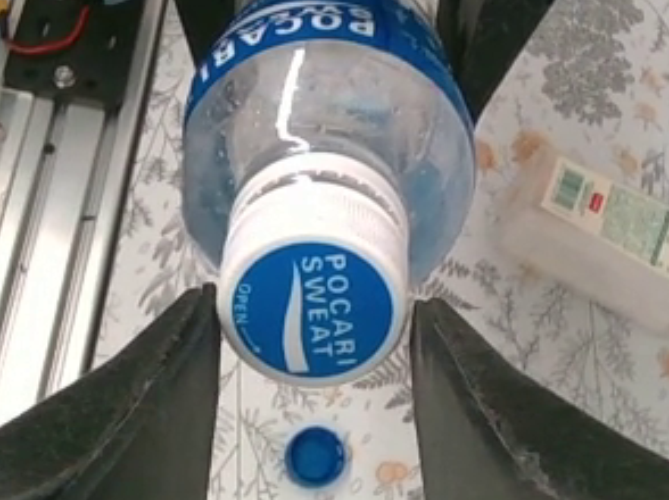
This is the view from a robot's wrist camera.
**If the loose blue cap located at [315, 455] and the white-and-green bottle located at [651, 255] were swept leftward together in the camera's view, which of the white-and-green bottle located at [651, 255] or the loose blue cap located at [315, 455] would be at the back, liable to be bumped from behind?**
the white-and-green bottle

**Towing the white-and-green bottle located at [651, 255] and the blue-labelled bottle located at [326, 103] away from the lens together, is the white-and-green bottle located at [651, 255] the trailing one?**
no

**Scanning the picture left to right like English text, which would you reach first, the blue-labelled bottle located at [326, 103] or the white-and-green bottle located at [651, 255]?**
the blue-labelled bottle

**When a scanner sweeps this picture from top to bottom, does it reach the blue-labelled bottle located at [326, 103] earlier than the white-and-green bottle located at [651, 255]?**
yes

